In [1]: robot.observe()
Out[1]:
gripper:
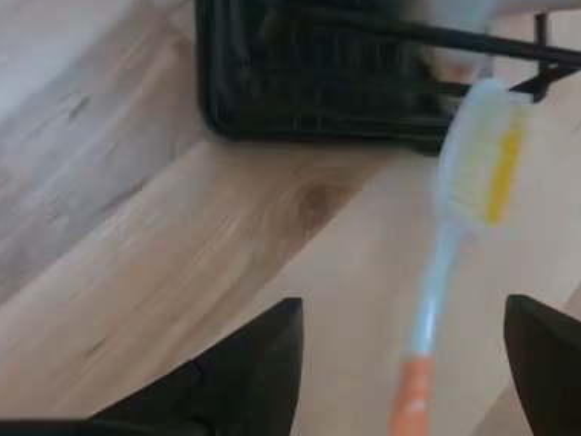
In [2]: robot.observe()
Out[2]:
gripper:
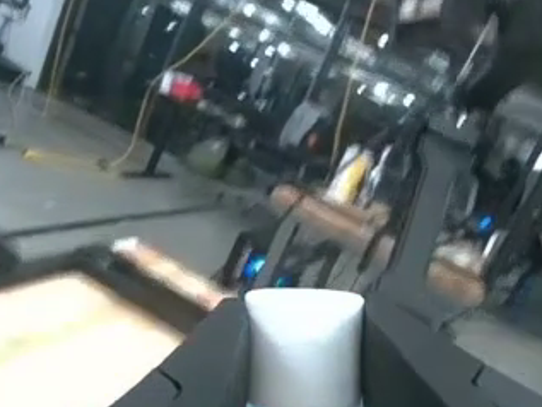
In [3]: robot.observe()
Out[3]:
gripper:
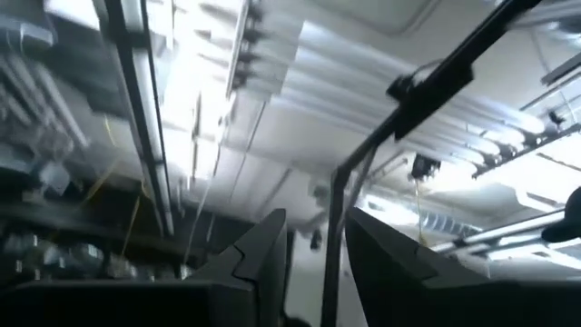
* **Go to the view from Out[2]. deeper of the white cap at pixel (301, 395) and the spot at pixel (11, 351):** the spot at pixel (11, 351)
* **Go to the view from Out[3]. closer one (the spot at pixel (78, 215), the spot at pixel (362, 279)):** the spot at pixel (362, 279)
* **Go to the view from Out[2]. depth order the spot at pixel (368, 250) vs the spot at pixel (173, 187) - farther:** the spot at pixel (173, 187)
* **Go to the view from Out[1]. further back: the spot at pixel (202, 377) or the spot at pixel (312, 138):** the spot at pixel (312, 138)
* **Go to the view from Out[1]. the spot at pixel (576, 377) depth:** 7.1 cm
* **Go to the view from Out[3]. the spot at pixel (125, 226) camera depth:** 362.1 cm
